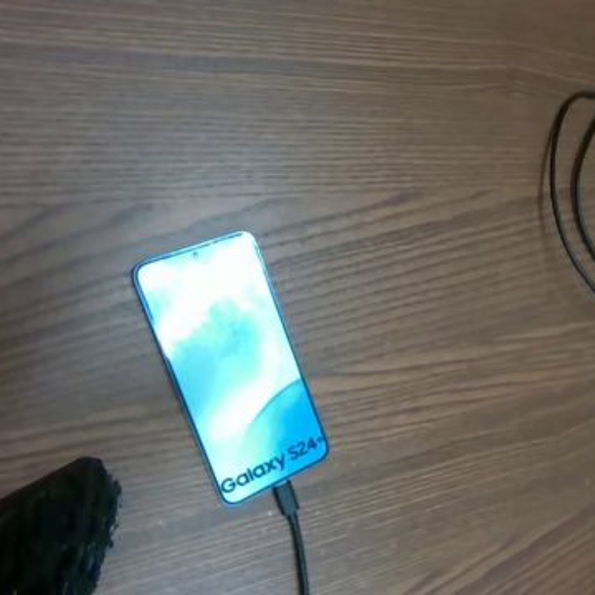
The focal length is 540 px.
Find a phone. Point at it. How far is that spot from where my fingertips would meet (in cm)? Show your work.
Where the fingertips would meet: pixel (369, 488), depth ~ 9.5 cm
Phone: pixel (210, 303), depth ~ 32.6 cm
Forward = object depth - fingertip depth = 32.6 - 9.5 = 23.1 cm
Right of the fingertips ~ -9.9 cm
Down from the fingertips ~ -3.1 cm
Total distance = sqrt(forward**2 + right**2 + down**2) = sqrt(23.1**2 + (-9.9)**2 + (-3.1)**2) = 25.3 cm
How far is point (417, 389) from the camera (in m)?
0.399
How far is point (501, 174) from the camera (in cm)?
44.2
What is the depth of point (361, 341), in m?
0.379
